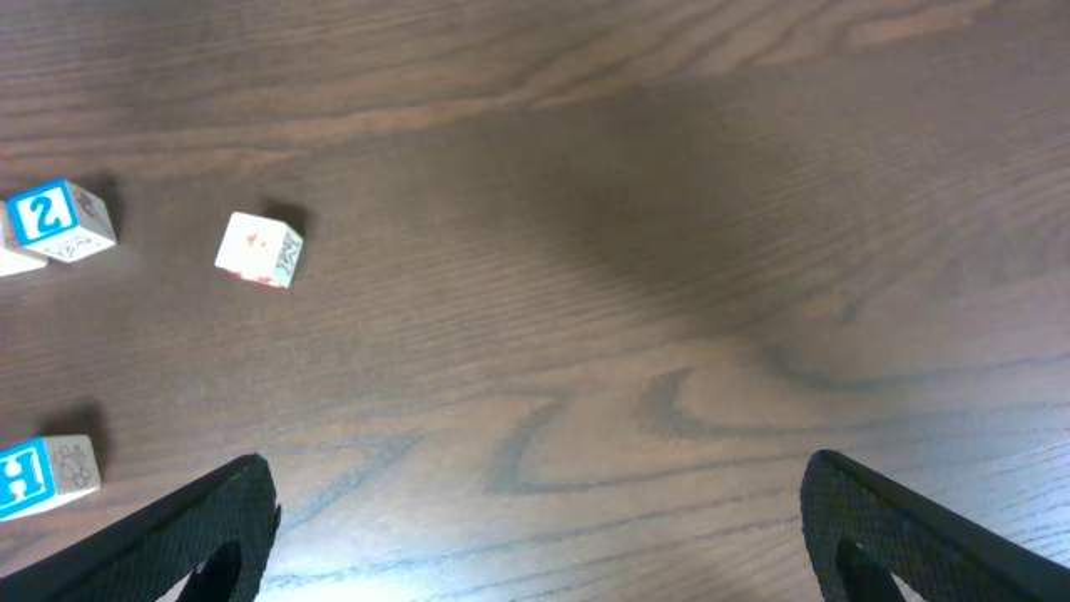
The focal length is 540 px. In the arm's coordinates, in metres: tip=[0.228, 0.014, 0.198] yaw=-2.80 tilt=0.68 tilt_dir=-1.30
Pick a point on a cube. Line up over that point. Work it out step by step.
Cube: at (50, 474)
Spot straight below the gripper: (511, 456)
Offset right in the picture: about -0.217 m
Offset up in the picture: about -0.009 m
Picture right, in the arm's axes = (cos(yaw), sin(yaw)) = (cos(-2.80), sin(-2.80)) = (-0.942, -0.335)
Picture up, in the arm's axes = (-sin(yaw), cos(yaw)) = (0.335, -0.942)
Move = offset right * picture right + offset up * picture up = -0.217 * (-0.942, -0.335) + (-0.009) * (0.335, -0.942) = (0.201, 0.081) m
Goal = tip + move = (0.228, 0.014) + (0.201, 0.081) = (0.429, 0.095) m
Length of the move = sqrt(0.201^2 + 0.081^2) = 0.217 m
Lined up before moving (within 0.02 m)? 0.217 >= 0.02, so no
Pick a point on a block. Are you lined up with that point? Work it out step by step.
Block: at (61, 223)
Spot straight below the gripper: (511, 456)
Offset right in the picture: about -0.235 m
Offset up in the picture: about 0.115 m
Picture right, in the arm's axes = (cos(yaw), sin(yaw)) = (cos(-2.80), sin(-2.80)) = (-0.942, -0.335)
Picture up, in the arm's axes = (-sin(yaw), cos(yaw)) = (0.335, -0.942)
Move = offset right * picture right + offset up * picture up = -0.235 * (-0.942, -0.335) + 0.115 * (0.335, -0.942) = (0.260, -0.030) m
Goal = tip + move = (0.228, 0.014) + (0.260, -0.030) = (0.488, -0.016) m
Length of the move = sqrt(0.260^2 + (-0.030)^2) = 0.262 m
Lined up (within 0.02 m)? 0.262 >= 0.02, so no
